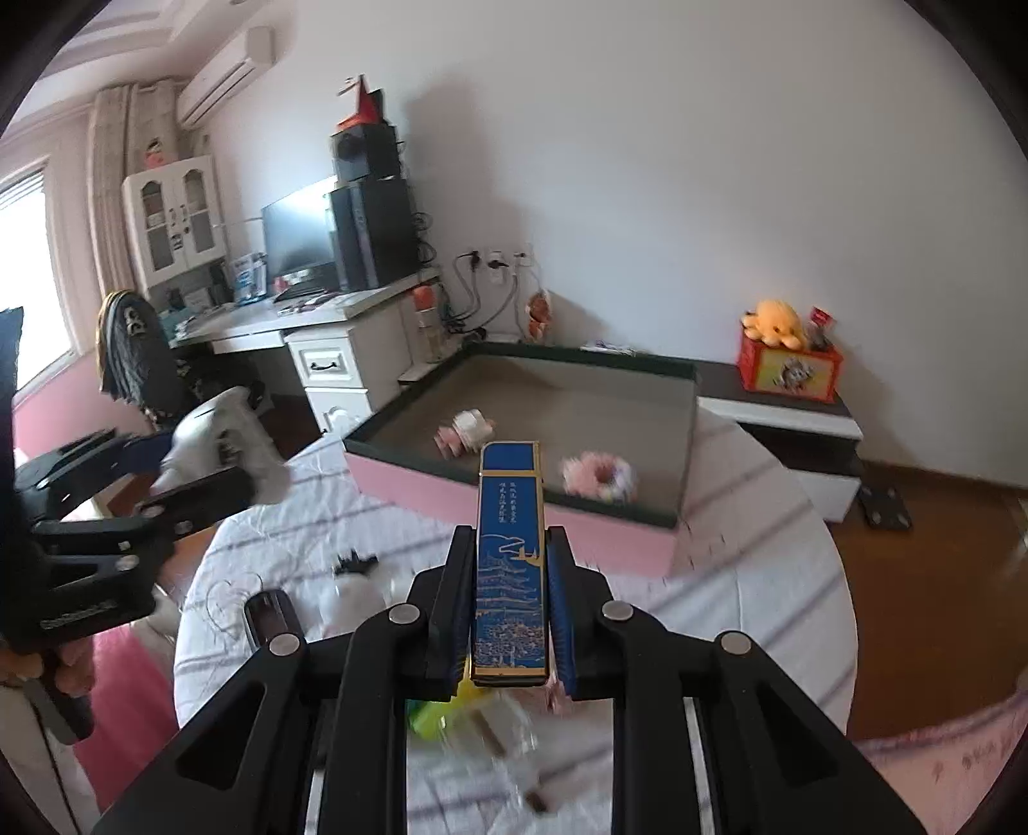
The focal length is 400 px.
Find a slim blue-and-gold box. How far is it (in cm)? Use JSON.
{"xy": [511, 566], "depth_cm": 10.3}
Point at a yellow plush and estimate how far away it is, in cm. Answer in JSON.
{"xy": [775, 324], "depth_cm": 91.2}
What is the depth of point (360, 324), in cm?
106.4
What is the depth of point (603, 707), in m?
0.175
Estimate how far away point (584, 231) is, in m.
1.156
